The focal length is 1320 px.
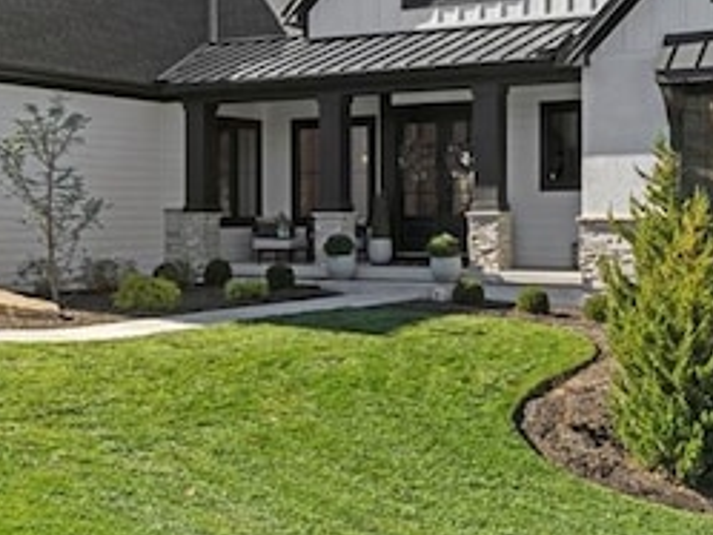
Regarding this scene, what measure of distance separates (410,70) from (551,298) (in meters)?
4.07

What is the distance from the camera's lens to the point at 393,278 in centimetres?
2069

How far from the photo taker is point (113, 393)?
11341 mm

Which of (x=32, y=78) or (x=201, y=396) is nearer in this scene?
(x=201, y=396)

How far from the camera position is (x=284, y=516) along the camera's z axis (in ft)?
28.8

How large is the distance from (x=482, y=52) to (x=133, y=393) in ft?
32.5

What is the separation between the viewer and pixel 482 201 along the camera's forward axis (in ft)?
64.1

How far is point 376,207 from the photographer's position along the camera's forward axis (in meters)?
22.4

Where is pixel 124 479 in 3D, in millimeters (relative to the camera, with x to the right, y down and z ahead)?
(-1581, 1431, 9136)

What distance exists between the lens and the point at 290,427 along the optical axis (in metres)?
11.0

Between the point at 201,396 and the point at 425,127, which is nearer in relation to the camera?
the point at 201,396

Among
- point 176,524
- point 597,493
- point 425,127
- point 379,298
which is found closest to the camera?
point 176,524

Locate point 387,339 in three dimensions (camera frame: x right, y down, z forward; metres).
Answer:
(0.34, 0.77, 14.60)

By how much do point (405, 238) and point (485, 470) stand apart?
40.7ft

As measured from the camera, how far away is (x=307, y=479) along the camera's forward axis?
973 cm

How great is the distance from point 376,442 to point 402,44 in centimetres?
1117

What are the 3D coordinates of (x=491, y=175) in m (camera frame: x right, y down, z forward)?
(1.97, -1.36, 19.46)

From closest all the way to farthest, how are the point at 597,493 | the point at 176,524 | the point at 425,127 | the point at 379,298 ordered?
the point at 176,524 → the point at 597,493 → the point at 379,298 → the point at 425,127

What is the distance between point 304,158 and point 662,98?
8.64 metres

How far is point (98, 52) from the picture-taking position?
21.7m

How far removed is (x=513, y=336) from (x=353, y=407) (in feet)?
12.4

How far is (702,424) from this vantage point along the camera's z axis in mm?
11079

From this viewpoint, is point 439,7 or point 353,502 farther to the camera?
point 439,7
